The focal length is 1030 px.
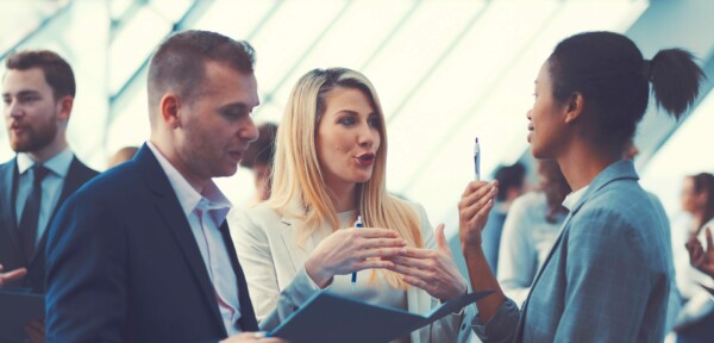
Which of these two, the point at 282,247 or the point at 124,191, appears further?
the point at 282,247

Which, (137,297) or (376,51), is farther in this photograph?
(376,51)

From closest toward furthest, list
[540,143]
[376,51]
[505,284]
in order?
[540,143]
[505,284]
[376,51]

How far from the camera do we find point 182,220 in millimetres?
2012

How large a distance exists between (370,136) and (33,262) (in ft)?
3.64

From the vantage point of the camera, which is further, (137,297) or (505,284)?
(505,284)

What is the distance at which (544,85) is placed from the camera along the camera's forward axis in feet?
8.12

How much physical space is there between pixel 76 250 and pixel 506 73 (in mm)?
9259

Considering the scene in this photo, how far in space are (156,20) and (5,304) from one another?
5.67 metres

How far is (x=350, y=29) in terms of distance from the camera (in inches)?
380

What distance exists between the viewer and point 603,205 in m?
2.24

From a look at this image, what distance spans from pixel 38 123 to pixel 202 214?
143cm

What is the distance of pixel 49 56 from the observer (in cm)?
348

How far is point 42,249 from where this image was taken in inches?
123

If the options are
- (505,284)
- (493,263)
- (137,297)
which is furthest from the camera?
(493,263)

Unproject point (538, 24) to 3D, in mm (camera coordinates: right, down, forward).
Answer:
(1889, -1529, 10766)

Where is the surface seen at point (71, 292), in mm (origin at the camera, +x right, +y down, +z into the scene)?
(-492, 208, 1785)

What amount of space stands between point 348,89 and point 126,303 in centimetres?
120

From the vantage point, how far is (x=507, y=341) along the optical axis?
8.20 feet

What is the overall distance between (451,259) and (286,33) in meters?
6.73

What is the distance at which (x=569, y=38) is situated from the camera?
2.49m

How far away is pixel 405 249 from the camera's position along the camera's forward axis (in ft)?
8.05

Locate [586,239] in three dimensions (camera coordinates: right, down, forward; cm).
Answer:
(49, 15, 223)
